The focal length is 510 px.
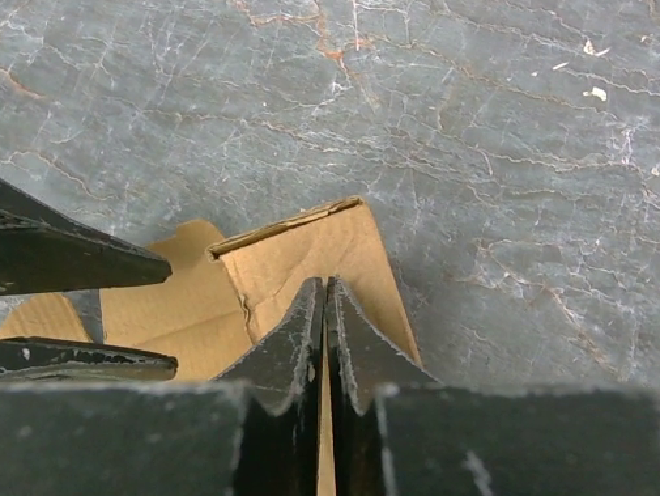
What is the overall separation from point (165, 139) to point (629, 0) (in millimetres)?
250

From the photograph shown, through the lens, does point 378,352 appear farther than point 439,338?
No

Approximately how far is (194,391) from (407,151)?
0.23 meters

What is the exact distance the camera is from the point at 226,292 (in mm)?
242

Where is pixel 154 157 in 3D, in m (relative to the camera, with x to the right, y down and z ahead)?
(-0.093, -0.048, 0.269)

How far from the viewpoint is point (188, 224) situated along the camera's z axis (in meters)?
0.25

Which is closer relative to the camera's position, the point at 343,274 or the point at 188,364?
the point at 343,274

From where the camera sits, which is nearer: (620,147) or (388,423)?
(388,423)

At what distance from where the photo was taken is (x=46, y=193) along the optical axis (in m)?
0.27

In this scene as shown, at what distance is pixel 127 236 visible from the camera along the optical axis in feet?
0.86

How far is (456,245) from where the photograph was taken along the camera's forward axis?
0.24 meters

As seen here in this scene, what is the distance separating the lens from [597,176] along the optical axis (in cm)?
23.6

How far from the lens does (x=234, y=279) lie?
0.514 ft

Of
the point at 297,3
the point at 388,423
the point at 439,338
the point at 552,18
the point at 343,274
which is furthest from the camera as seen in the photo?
the point at 297,3

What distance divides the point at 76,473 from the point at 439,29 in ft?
0.90

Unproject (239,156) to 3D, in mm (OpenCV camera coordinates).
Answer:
(-46, -47, 262)

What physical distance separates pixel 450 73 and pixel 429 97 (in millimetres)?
17

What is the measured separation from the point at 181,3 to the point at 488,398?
12.24 inches

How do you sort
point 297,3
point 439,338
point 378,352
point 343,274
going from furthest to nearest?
1. point 297,3
2. point 439,338
3. point 343,274
4. point 378,352

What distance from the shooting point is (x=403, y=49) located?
0.26m

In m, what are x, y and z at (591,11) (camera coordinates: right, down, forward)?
(0.134, -0.121, 0.255)

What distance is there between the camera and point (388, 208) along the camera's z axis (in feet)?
0.81

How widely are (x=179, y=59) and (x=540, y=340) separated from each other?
0.23m
